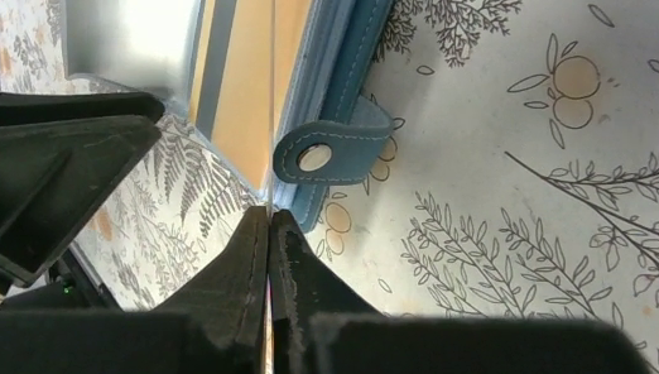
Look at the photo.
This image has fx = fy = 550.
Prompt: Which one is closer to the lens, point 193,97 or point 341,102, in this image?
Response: point 341,102

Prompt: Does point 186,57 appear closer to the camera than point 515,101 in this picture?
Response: no

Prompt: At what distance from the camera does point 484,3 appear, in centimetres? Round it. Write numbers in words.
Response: fourteen centimetres

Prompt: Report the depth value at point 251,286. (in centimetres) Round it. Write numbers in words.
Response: nine centimetres

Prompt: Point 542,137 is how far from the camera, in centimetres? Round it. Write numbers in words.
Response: fourteen centimetres

